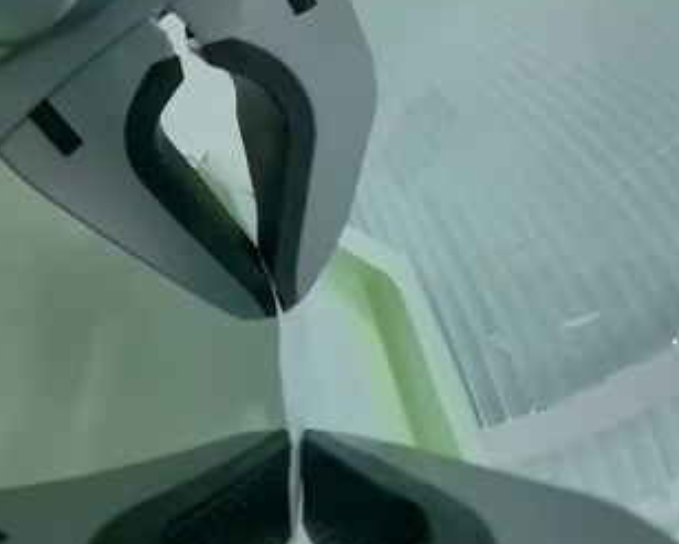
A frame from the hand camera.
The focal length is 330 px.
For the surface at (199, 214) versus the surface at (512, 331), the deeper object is the surface at (512, 331).
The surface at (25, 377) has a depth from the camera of 9.3 cm.
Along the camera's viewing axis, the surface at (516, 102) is 32.4 cm out.
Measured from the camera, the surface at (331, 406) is 17.8 cm away.
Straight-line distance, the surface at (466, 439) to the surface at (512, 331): 10.9 cm.
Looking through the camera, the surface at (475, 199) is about 31.9 cm away.
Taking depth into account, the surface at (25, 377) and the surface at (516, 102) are 45.2 cm apart.
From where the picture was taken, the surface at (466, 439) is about 18.4 cm away.
